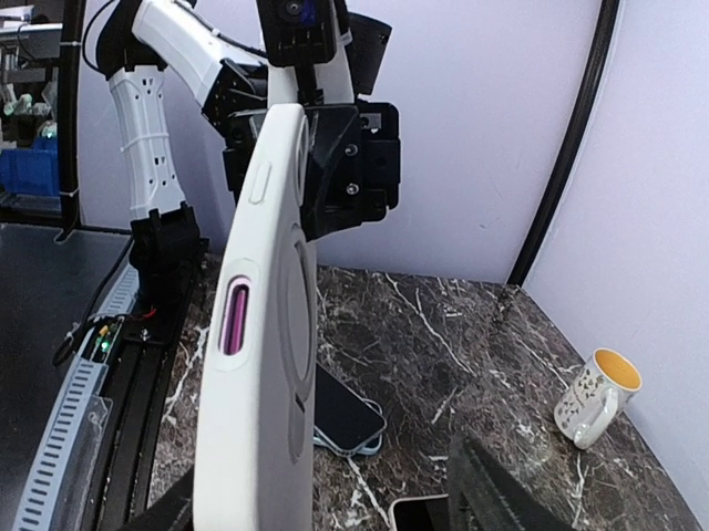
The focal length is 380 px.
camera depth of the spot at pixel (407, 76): 619 millimeters
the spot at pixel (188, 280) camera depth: 574 millimeters
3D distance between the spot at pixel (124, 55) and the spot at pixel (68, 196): 373 millimeters
